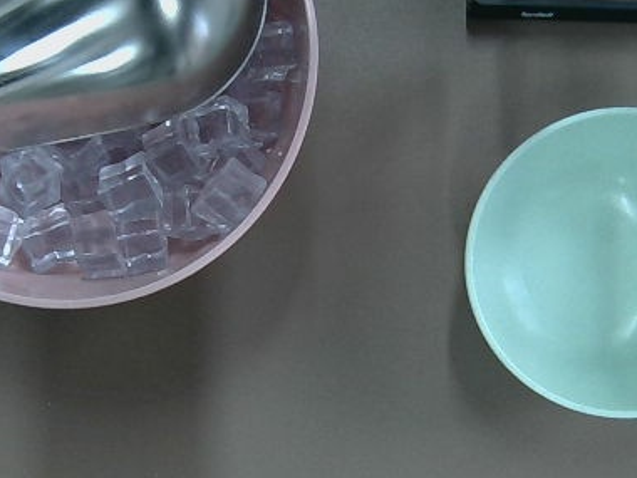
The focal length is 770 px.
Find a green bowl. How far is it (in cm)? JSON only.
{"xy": [624, 245], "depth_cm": 38.7}
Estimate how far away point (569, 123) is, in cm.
34.0
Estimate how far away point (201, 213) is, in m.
0.345
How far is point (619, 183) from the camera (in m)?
0.380
